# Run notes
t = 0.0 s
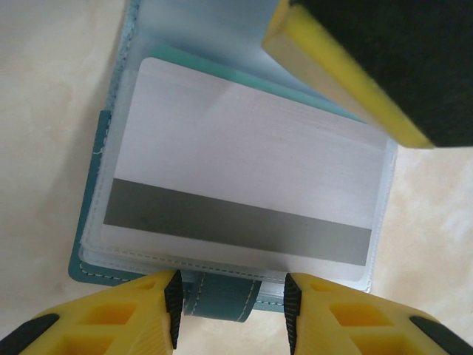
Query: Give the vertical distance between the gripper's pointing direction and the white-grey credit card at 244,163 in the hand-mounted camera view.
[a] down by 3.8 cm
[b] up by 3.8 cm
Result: b
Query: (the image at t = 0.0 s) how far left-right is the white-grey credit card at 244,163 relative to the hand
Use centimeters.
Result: Right by 0.3 cm
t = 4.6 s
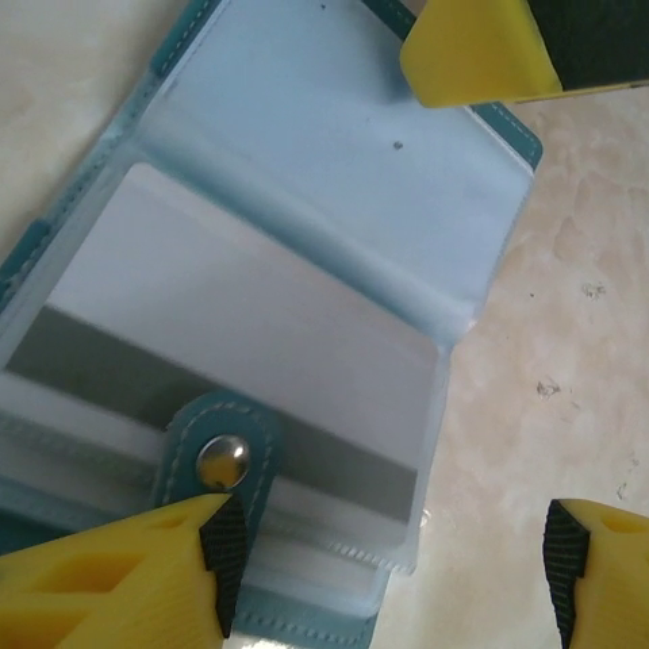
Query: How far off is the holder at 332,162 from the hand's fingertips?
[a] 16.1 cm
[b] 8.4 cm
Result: b
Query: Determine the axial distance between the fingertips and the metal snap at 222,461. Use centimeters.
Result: 0.5 cm
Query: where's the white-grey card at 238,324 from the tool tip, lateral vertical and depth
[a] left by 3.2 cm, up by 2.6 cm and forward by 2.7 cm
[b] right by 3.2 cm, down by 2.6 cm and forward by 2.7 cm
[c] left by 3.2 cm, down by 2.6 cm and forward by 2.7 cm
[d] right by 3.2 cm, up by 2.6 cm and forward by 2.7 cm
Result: a
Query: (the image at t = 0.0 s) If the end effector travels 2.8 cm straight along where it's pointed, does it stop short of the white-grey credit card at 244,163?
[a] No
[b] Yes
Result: a
